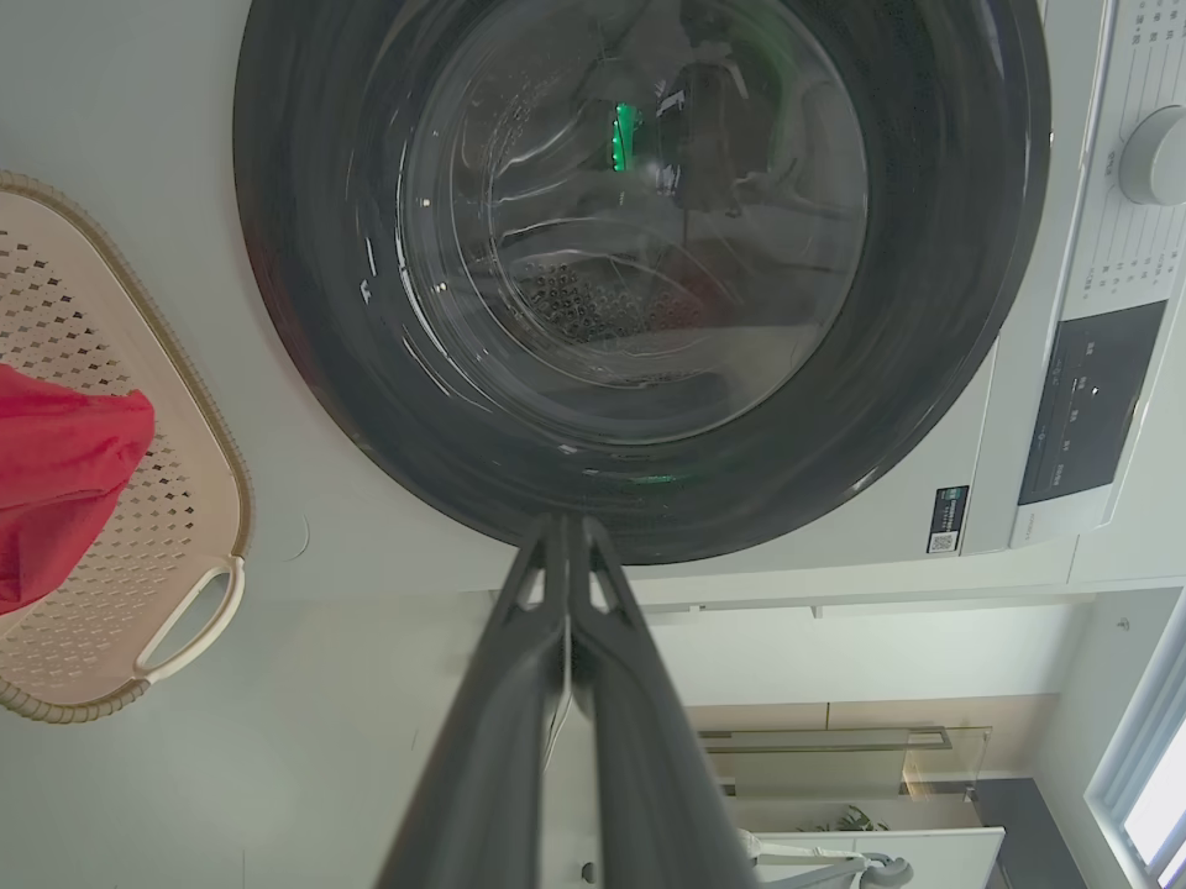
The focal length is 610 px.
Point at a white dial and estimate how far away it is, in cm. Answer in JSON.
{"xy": [1174, 153], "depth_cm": 30.8}
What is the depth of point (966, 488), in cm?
41.8
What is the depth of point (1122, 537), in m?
0.45
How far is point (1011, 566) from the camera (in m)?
0.45
